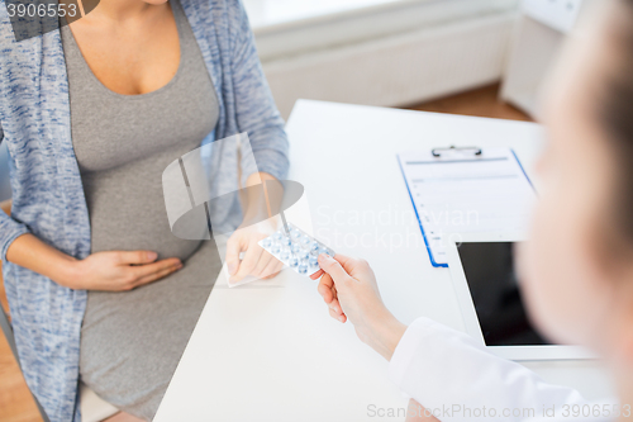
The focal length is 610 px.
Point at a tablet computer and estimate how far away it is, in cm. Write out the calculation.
Location: (498, 298)
Edges: (457, 235), (537, 359)
Size in pixels = sqrt((537 - 457)^2 + (359 - 235)^2) = 148 px
Physical size ≈ 18.8 cm
Distance = focal length * physical size / size in pixels = 610 * 18.8 / 148 = 77.5 cm
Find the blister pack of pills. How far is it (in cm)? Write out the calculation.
Location: (296, 249)
Edges: (261, 240), (333, 255)
Size in pixels = sqrt((333 - 261)^2 + (255 - 240)^2) = 74 px
Physical size ≈ 9.5 cm
Distance = focal length * physical size / size in pixels = 610 * 9.5 / 74 = 78.3 cm
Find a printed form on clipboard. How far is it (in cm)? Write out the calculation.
Location: (466, 193)
Edges: (409, 193), (534, 193)
Size in pixels = 534 - 409 = 125 px
Physical size ≈ 19.1 cm
Distance = focal length * physical size / size in pixels = 610 * 19.1 / 125 = 93.2 cm
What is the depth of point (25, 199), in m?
0.912
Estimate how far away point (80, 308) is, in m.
0.910
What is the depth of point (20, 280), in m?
0.936
